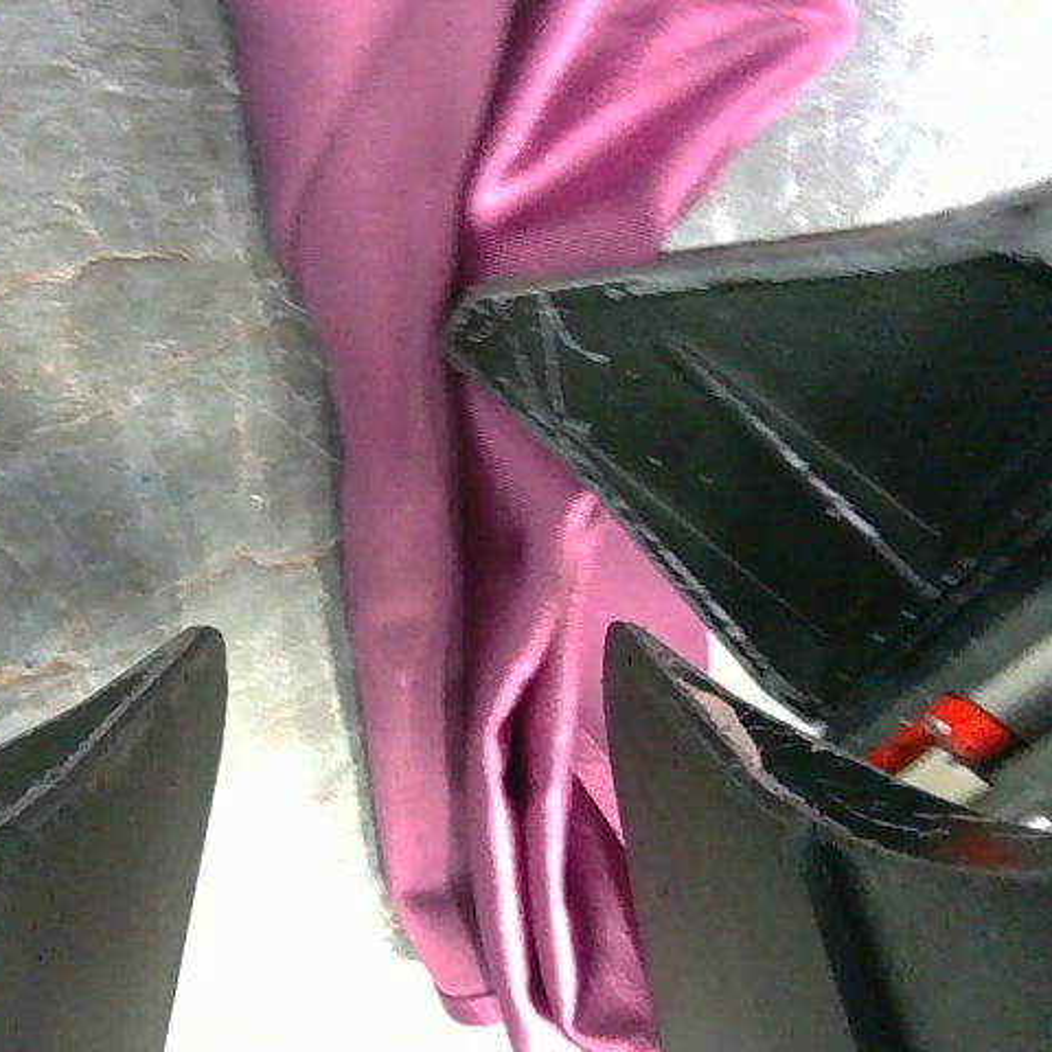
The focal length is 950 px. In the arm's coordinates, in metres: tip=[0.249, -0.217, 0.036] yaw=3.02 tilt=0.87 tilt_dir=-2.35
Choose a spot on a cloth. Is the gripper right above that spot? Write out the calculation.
Cloth: pixel (494, 136)
Where the gripper would land: (319, 602)
Error right in the picture ~ 0.025 m
Error up in the picture ~ 0.079 m
Picture right, in the arm's axes = (cos(yaw), sin(yaw)) = (cos(3.02), sin(3.02)) = (-0.993, 0.121)
Picture up, in the arm's axes = (-sin(yaw), cos(yaw)) = (-0.121, -0.993)
Move = error right * picture right + error up * picture up = 0.025 * (-0.993, 0.121) + 0.079 * (-0.121, -0.993) = (-0.034, -0.075) m
Goal = tip + move = (0.249, -0.217) + (-0.034, -0.075) = (0.215, -0.292) m
Distance to move = sqrt((-0.034)**2 + (-0.075)**2) = 0.082 m
Lined up (within 0.02 m)? 0.082 >= 0.02, so no
